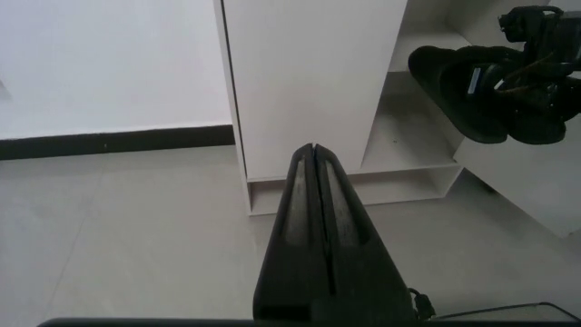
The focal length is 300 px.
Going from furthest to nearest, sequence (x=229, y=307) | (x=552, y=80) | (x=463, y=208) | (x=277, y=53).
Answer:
(x=463, y=208), (x=229, y=307), (x=277, y=53), (x=552, y=80)

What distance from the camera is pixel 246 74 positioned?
415 millimetres

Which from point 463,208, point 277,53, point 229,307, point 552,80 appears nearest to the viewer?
point 552,80

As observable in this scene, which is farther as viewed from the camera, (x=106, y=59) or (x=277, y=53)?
(x=106, y=59)

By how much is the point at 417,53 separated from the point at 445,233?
1.410ft

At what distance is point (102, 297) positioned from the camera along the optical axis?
565 mm

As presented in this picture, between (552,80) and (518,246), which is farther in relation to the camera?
(518,246)

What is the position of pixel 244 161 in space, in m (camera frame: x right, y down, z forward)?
(-0.083, -0.010, 0.539)

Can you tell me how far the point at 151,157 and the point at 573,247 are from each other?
3.407 feet

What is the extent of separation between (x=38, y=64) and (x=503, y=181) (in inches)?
38.41

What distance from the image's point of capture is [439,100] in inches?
15.23

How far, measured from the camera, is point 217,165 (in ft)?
2.520

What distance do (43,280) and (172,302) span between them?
0.273 m

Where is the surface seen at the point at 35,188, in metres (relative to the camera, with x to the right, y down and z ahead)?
(-0.623, 0.053, 0.714)

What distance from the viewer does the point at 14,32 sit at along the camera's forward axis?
0.570 m

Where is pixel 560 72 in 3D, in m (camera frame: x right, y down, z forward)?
(0.269, -0.094, 0.290)

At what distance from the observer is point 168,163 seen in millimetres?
769

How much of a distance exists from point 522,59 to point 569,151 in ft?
0.762

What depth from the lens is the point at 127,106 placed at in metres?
0.710

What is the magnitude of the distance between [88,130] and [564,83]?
903 millimetres

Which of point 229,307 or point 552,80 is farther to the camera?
point 229,307

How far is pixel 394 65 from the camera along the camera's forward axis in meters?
0.510

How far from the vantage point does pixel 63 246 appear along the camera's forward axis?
0.630m
